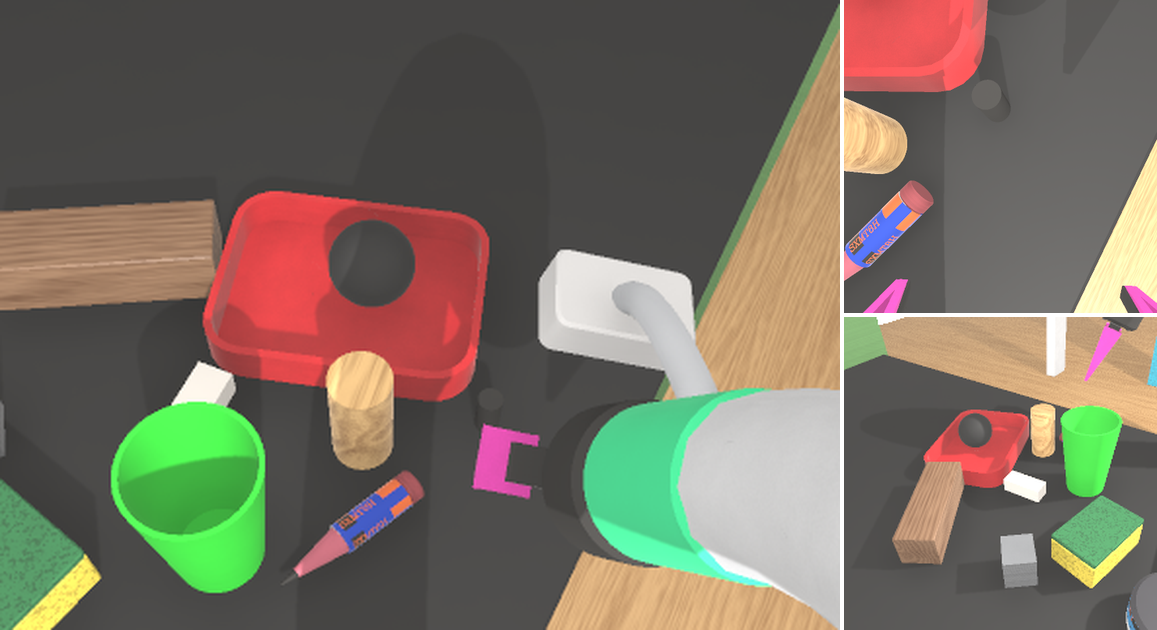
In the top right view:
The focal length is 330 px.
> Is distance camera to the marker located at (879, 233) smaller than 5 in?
No
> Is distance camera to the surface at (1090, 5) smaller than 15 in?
Yes
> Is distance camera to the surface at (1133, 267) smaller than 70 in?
Yes
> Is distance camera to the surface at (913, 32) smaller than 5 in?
No
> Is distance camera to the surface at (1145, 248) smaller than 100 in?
Yes
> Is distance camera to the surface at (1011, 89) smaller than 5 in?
No
